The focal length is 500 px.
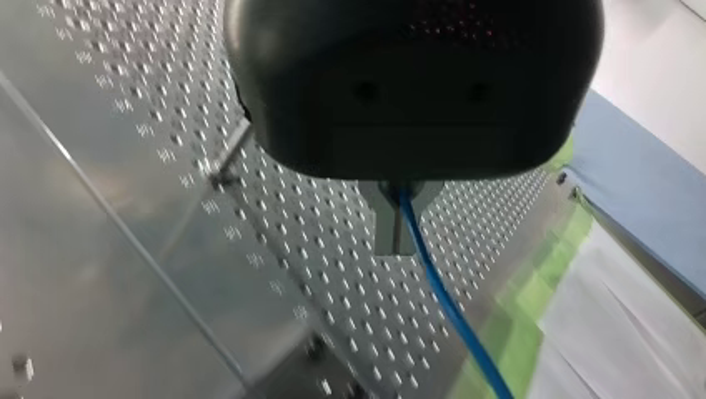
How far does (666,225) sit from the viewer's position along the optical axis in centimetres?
90.1

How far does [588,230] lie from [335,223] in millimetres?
503

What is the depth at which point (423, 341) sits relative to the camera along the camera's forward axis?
1.092 feet

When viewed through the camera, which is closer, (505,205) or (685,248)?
(505,205)

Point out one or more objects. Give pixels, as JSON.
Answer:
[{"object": "blue cable", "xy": [445, 303]}]

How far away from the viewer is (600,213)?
825 millimetres

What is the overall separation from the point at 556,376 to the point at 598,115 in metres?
0.872

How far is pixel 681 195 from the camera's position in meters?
1.024

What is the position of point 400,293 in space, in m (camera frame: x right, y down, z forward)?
(0.029, 0.054, 0.351)

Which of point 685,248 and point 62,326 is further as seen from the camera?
point 685,248

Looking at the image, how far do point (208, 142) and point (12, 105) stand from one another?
10.8 cm

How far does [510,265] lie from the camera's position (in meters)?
0.489

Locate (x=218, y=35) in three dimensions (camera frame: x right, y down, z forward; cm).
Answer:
(-11.7, -15.1, 42.6)

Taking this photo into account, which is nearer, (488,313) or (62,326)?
(62,326)

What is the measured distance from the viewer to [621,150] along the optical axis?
41.02 inches

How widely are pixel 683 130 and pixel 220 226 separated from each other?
1.361 meters

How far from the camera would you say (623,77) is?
1317 mm

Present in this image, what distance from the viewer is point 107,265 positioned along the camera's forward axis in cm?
23.1
